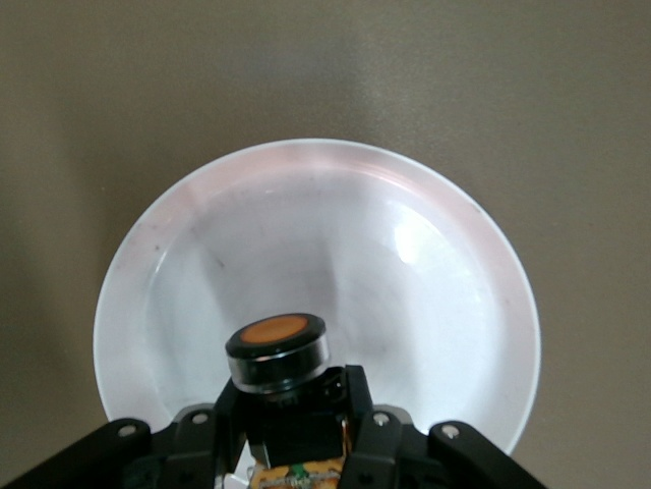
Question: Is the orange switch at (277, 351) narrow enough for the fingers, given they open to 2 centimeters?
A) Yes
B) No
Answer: B

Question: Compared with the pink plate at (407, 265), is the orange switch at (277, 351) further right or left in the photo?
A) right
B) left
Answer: B

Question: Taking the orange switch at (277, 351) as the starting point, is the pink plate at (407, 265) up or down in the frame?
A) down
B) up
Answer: B

